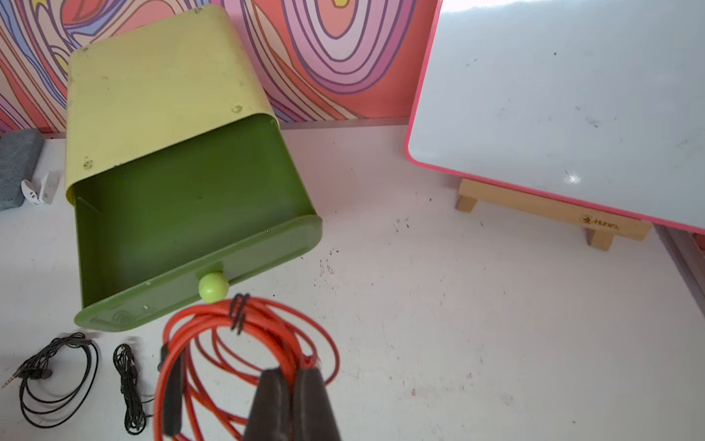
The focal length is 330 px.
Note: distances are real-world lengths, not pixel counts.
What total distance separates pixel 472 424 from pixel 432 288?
0.135m

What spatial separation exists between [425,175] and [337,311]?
23.7 centimetres

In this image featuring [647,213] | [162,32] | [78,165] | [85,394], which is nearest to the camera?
[78,165]

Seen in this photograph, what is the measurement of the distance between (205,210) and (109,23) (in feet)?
1.271

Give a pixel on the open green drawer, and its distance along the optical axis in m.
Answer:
[194, 212], 0.301 m

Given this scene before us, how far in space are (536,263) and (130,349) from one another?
0.529 metres

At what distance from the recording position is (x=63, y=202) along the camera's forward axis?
0.497 metres

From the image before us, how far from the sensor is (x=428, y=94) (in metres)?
0.431

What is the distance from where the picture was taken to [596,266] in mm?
463

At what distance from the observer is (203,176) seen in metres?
0.317

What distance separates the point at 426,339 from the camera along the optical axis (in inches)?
16.33

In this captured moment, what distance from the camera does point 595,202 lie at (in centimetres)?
44.1

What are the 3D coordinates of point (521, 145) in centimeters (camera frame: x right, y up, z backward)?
(19.7, 8.5, -43.2)

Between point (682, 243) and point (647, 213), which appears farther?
point (682, 243)

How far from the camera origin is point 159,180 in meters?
0.314

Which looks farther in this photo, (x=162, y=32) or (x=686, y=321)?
(x=686, y=321)

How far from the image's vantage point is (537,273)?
1.499 feet

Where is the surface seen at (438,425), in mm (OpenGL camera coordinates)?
(84, -198, -376)
